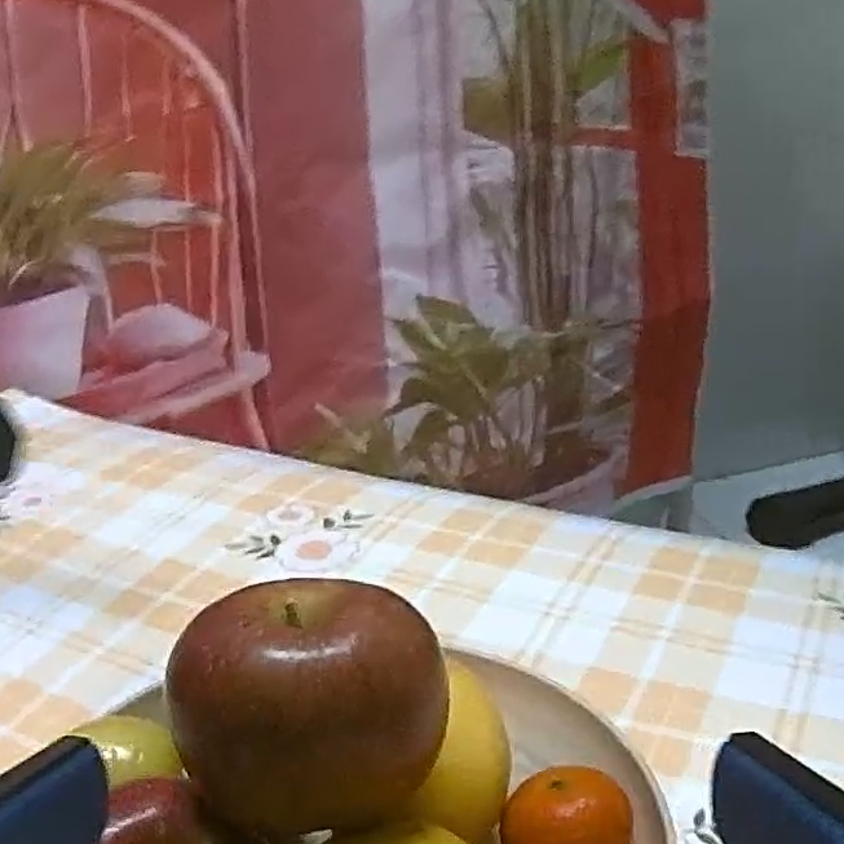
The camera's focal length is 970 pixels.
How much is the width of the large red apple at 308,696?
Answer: roughly 0.063 m
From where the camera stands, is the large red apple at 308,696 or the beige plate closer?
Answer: the large red apple
